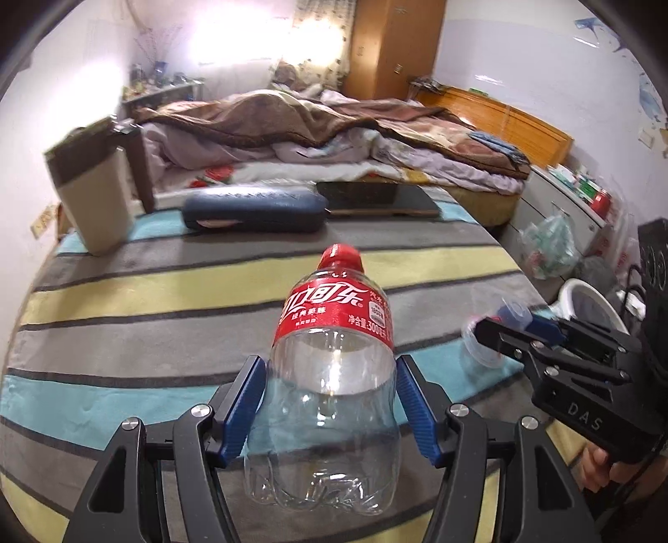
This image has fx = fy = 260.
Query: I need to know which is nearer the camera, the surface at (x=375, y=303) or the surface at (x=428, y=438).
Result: the surface at (x=428, y=438)
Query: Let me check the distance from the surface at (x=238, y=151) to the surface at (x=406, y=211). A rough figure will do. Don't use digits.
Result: fifty-five centimetres
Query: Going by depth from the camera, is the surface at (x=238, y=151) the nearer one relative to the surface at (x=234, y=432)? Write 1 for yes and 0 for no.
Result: 0
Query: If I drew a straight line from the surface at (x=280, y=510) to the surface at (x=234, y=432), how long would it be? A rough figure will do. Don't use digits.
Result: six centimetres
